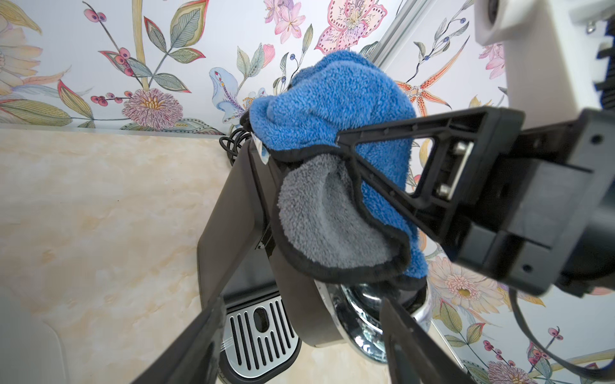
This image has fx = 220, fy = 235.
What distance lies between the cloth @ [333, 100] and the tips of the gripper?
Approximately 10.4 centimeters.
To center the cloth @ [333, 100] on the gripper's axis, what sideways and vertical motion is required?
1.7 centimeters right; 7.4 centimeters up.
